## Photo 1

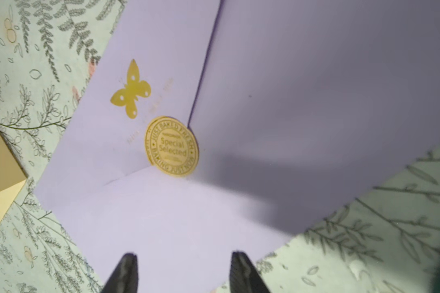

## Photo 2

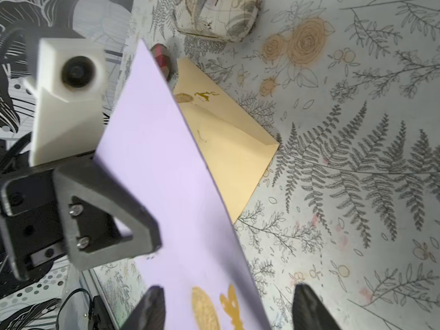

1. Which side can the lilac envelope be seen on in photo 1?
right
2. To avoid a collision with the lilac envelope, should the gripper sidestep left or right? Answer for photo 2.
right
